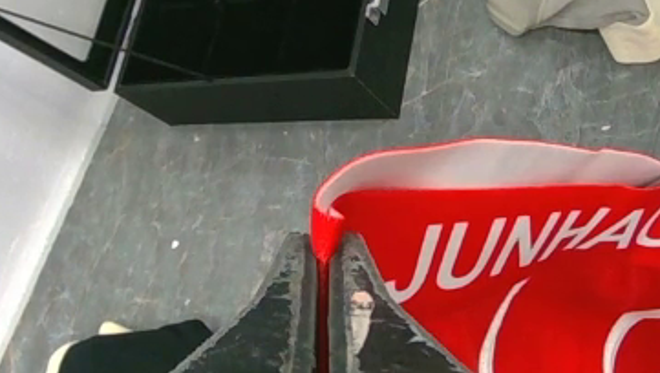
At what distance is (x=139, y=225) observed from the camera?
71.7cm

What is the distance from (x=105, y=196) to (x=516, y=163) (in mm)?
619

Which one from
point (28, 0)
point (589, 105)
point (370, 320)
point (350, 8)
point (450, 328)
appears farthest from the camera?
point (28, 0)

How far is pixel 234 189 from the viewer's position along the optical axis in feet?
2.214

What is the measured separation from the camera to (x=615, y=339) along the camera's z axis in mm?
296

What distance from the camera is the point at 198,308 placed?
2.140 ft

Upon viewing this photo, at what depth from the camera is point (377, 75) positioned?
584 millimetres

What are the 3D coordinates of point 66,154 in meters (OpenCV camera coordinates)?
(-0.259, -0.032, 0.780)

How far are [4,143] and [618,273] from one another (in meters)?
0.616

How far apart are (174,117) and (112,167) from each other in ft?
0.303

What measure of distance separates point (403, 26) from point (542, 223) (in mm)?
434

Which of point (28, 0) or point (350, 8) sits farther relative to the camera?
point (28, 0)

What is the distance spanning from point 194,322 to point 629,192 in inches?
17.72

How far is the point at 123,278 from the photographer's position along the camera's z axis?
2.308 ft

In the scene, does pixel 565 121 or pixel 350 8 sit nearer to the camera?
pixel 565 121

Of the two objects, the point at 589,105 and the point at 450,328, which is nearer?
the point at 450,328

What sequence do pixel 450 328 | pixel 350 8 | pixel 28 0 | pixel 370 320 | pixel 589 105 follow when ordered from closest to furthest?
pixel 370 320, pixel 450 328, pixel 589 105, pixel 350 8, pixel 28 0

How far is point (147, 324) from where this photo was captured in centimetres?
67.3

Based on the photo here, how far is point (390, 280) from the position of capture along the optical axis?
0.171m

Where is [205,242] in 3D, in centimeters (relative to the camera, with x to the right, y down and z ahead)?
(-10.5, 4.6, 67.1)

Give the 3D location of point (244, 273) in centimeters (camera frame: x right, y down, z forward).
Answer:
(-6.8, 6.8, 63.6)

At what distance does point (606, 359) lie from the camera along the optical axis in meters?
0.302
